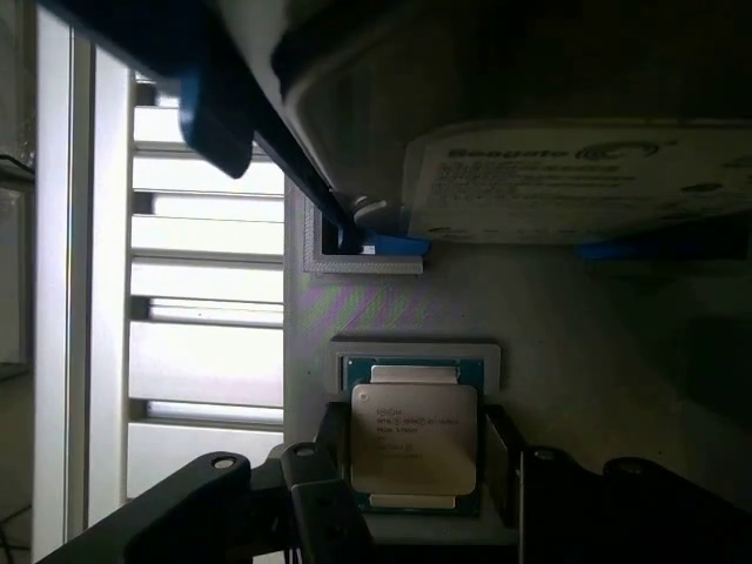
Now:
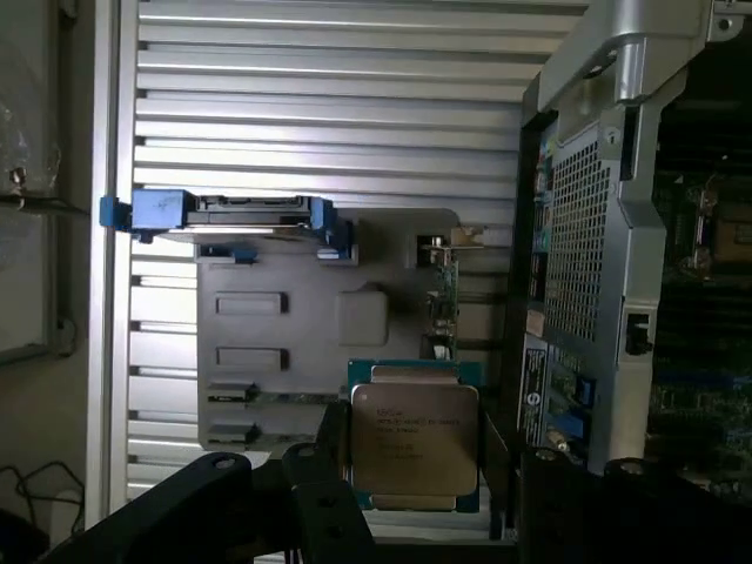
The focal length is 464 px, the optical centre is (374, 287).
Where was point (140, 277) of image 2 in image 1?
[150, 301]
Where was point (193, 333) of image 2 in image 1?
[271, 426]
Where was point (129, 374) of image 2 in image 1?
hidden
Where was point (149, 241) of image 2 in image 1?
[243, 159]
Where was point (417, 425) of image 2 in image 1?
moved
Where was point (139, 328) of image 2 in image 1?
[148, 413]
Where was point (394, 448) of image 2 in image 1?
moved
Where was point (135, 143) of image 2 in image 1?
out of view
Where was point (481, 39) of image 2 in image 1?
out of view
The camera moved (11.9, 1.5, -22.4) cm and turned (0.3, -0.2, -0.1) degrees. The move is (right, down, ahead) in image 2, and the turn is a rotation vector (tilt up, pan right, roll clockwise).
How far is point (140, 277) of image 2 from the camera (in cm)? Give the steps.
In image 1: (150, 301)
Lens distortion: small
Corrected for the turn = (150, 301) rotated by (-0.3, 0.2, 0.1) degrees = (152, 303)
Parallax in y = 303 - 277 = 26 px
Pixels from centre = 303 - 287 = 16 px
Depth = (focal length * move down - pixels from centre * move ahead) / parallax = (464 * 1.5 - 16 * (-22.4)) / 26 = (696 - (-358.4)) / 26 = 1054.4 / 26 = 40.6 cm
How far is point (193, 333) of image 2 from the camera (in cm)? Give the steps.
In image 1: (271, 426)
Lens distortion: small
Corrected for the turn = (271, 426) rotated by (-0.3, 0.2, 0.1) degrees = (272, 428)
Parallax in y = 428 - 333 = 95 px
Pixels from centre = 428 - 287 = 141 px
Depth = (focal length * move down - pixels from centre * move ahead) / parallax = (464 * 1.5 - 141 * (-22.4)) / 95 = (696 - (-3158.4)) / 95 = 3854.4 / 95 = 40.6 cm
